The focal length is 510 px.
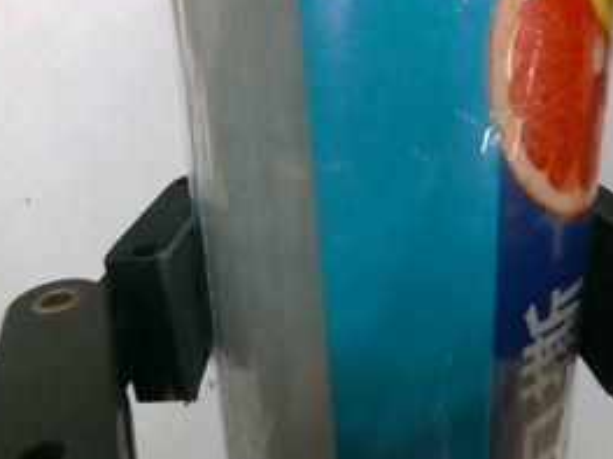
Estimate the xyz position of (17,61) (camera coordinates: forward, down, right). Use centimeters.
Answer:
(29.1, -9.3, -15.9)

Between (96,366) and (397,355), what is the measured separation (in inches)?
1.47

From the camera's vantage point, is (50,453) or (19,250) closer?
(50,453)

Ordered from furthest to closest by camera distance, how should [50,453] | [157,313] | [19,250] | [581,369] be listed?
[19,250], [581,369], [157,313], [50,453]

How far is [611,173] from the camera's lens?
25.7 cm

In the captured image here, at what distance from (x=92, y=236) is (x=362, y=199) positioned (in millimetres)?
230

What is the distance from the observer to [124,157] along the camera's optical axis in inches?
10.74

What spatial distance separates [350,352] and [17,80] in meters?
0.291

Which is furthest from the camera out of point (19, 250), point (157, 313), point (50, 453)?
point (19, 250)

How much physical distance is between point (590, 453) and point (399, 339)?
0.711 feet

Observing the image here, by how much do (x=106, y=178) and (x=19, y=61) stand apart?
8.9 cm

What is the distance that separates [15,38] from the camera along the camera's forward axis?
0.967 ft

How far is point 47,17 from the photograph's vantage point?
0.297m

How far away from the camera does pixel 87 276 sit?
0.847ft

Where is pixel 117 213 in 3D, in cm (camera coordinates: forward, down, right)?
(26.5, -0.8, -9.5)

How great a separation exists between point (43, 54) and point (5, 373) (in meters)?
0.280

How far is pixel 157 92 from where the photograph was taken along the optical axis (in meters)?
0.282

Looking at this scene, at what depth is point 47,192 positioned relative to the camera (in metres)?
0.270

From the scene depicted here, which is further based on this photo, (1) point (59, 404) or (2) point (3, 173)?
(2) point (3, 173)

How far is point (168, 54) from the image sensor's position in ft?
0.944

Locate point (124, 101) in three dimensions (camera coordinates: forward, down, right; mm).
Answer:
(281, -70, -98)

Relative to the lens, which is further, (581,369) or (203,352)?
(581,369)

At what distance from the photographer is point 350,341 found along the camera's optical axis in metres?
0.068
